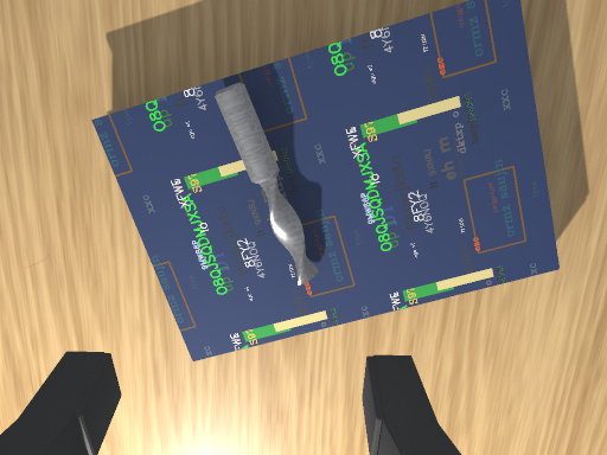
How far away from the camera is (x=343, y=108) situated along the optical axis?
0.19 m

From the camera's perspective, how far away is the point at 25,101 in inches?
8.26

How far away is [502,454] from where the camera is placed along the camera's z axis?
26.2cm

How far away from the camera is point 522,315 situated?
9.31 inches

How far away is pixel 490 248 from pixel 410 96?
7.6 cm

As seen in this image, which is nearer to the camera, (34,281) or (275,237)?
(275,237)

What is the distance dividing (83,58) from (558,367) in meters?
0.27

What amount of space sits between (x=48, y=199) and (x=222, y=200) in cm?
8.6

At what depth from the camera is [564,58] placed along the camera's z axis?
0.20m

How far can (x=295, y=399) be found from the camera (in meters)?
0.25

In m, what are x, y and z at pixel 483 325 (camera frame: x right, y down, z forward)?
(0.090, 0.049, 0.238)

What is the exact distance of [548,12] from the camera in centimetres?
19.5

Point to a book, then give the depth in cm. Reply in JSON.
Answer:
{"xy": [360, 175], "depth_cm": 20.2}

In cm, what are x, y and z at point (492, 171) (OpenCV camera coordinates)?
(7.9, -2.4, 20.0)

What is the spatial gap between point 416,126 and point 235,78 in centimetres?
7.6

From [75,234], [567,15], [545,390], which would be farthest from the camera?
[545,390]

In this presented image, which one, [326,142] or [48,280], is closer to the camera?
[326,142]

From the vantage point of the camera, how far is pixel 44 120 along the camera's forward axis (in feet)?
0.70
